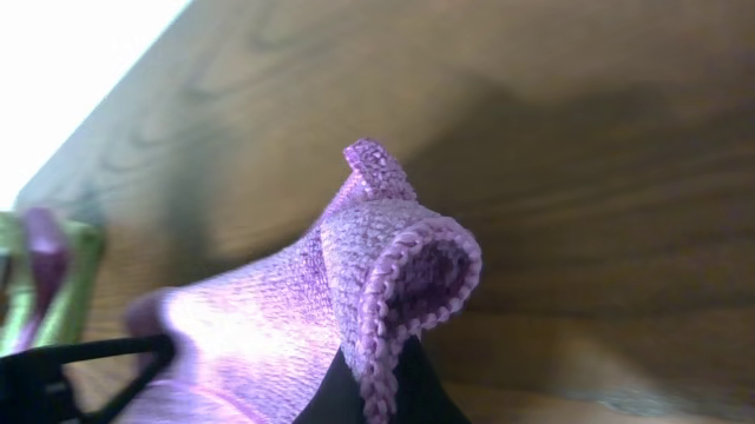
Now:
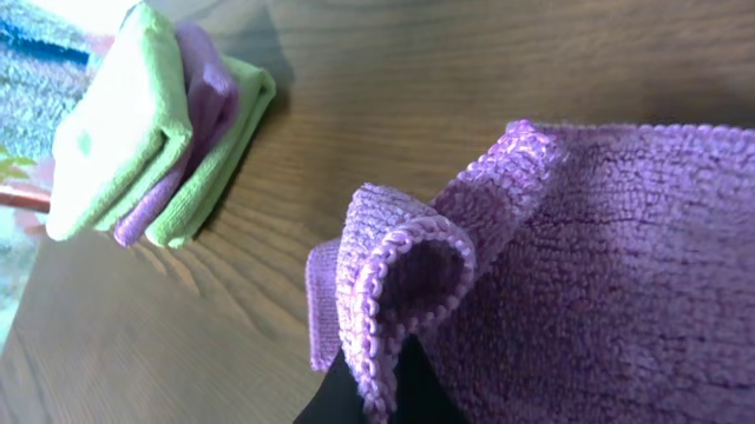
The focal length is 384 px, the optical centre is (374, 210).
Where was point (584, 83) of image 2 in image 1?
[201, 195]
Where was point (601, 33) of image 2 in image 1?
[203, 168]
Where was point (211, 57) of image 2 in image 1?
[46, 230]
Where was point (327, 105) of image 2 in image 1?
[123, 237]
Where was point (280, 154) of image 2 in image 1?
[107, 278]
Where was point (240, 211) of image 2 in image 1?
[93, 326]
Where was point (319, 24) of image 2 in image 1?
[115, 184]
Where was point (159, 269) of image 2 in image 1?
hidden
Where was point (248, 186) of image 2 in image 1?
[95, 307]
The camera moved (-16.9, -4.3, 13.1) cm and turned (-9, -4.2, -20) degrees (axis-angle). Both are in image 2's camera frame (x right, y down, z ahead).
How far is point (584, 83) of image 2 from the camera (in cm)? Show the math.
In image 1: (201, 195)
Lens distortion: small
With the camera's turn undone = (201, 195) rotated by (9, 4.2, 20) degrees = (255, 82)
Shift in x = 255 - 584 = -329 px
Pixels from centre = 255 - 374 = -119 px
Depth = (focal length · move right - pixels from centre · move ahead) / shift = (384 · (-16.9) - (-119) · 13.1) / (-329) = (-6489.6 - (-1558.9)) / (-329) = -4930.7 / (-329) = 15.0 cm
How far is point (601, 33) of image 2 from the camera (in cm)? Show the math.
In image 1: (203, 168)
Lens distortion: small
With the camera's turn undone = (203, 168) rotated by (9, 4.2, 20) degrees = (264, 56)
Shift in x = 264 - 601 = -337 px
Pixels from centre = 264 - 374 = -110 px
Depth = (focal length · move right - pixels from centre · move ahead) / shift = (384 · (-16.9) - (-110) · 13.1) / (-337) = (-6489.6 - (-1441)) / (-337) = -5048.6 / (-337) = 15.0 cm
